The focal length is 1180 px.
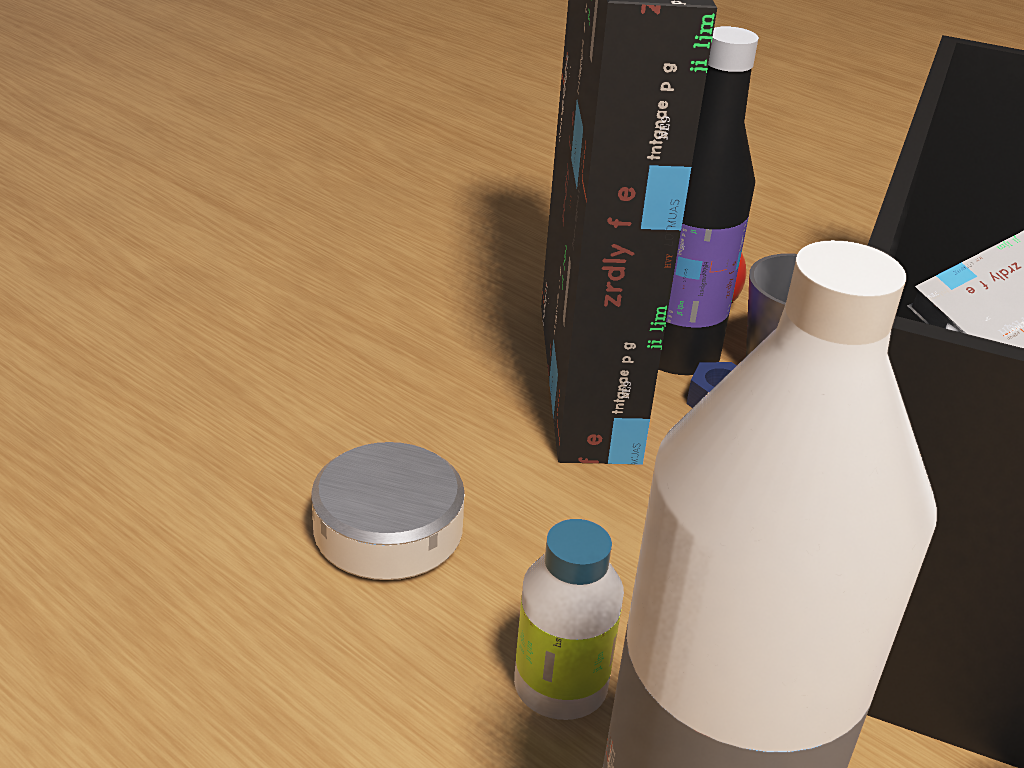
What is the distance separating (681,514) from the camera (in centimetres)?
35.6

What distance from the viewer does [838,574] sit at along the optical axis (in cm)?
33.9

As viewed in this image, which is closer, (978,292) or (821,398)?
(821,398)

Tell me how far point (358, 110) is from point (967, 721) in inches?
32.08

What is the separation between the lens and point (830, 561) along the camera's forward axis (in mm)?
338

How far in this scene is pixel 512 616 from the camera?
633mm

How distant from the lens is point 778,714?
1.225ft

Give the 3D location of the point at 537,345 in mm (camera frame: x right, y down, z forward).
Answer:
(18, -27, 844)

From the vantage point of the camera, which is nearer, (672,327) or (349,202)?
(672,327)

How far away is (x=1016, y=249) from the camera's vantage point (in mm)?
672

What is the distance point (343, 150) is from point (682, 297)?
1.398 ft

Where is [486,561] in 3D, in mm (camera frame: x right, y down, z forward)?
(-14, 100, 665)

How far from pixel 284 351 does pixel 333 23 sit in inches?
25.89

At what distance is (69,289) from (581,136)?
16.61 inches

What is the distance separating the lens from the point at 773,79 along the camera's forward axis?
1290 mm

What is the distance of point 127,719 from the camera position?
56.5 centimetres

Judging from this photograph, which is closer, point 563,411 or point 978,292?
point 978,292

